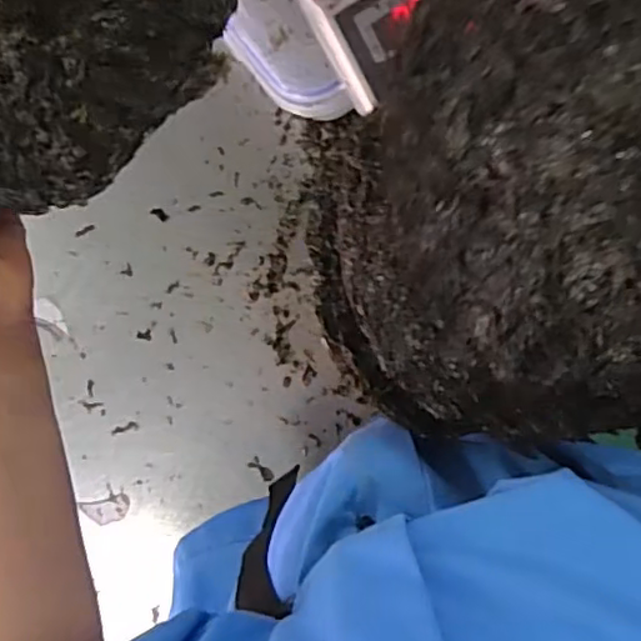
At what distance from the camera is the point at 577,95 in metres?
0.311

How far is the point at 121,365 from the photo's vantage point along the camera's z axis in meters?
0.773

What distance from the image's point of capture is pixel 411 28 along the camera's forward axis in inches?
13.56

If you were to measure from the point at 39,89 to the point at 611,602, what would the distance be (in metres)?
0.284

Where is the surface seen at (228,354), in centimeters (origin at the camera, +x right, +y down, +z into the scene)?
(-9.7, 3.4, 76.8)

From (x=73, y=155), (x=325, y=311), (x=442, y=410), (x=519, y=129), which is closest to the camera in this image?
(x=73, y=155)

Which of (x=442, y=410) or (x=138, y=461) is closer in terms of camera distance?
(x=442, y=410)

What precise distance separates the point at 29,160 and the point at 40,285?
0.495 metres

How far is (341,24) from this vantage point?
491mm

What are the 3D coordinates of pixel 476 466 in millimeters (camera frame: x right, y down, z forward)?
(91, 85, 440)

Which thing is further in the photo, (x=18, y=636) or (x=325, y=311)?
(x=325, y=311)

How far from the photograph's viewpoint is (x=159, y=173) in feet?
2.469

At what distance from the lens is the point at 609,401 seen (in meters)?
0.366

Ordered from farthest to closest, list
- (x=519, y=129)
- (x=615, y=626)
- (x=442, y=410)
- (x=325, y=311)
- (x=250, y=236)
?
(x=250, y=236)
(x=325, y=311)
(x=442, y=410)
(x=519, y=129)
(x=615, y=626)

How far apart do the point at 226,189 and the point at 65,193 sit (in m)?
0.464

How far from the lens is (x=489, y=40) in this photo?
0.326 meters

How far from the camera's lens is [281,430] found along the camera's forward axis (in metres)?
0.760

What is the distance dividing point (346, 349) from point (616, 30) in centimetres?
21.7

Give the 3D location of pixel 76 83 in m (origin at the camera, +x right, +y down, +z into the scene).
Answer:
(-0.098, -0.096, 0.291)

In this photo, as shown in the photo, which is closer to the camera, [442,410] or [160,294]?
[442,410]

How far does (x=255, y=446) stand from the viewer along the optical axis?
0.763 m

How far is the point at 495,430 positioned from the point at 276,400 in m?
0.410

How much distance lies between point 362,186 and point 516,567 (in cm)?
20.8
